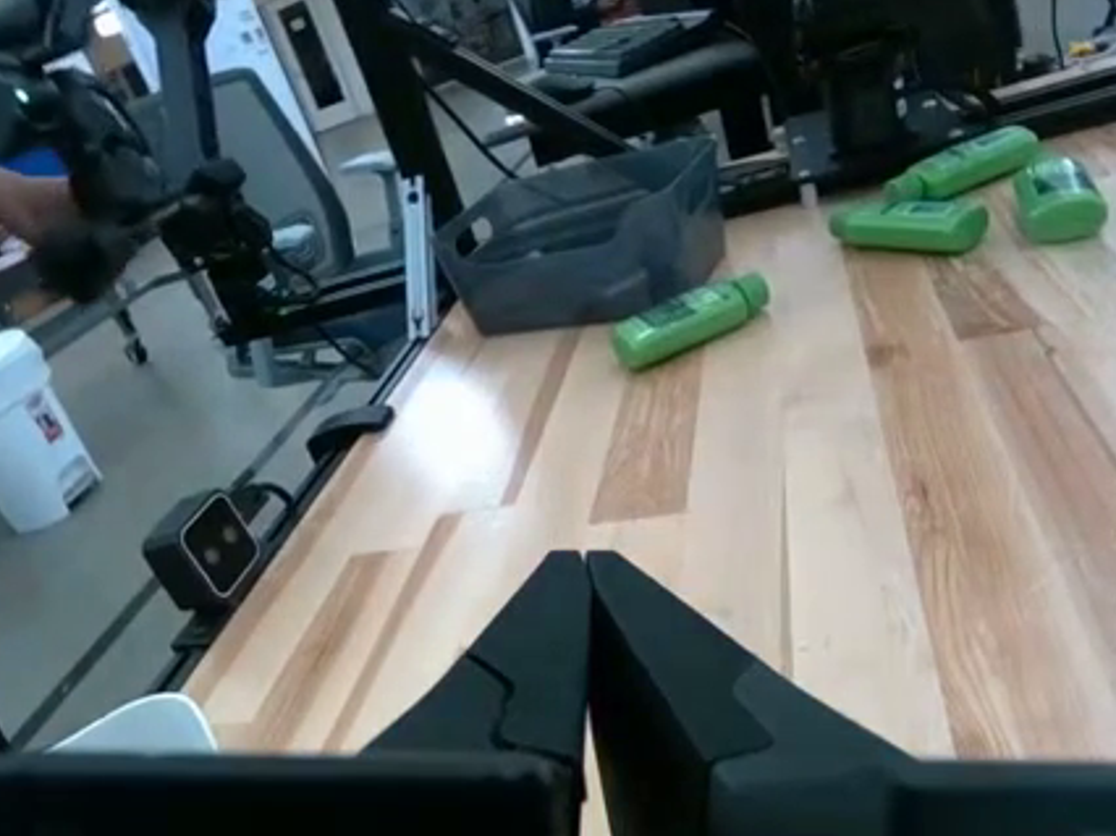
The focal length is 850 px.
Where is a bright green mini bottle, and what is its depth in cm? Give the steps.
Position in the image: (721, 305)
Edges: (617, 350), (766, 286)
Size in pixels = sqrt((766 - 617)^2 + (350 - 286)^2) = 162 px
Real size: about 10.3 cm
Depth = focal length * real size / size in pixels = 850 * 10.3 / 162 = 54.0 cm
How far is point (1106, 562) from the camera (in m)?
0.28
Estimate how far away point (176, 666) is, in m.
0.42
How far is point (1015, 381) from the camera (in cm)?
38.6
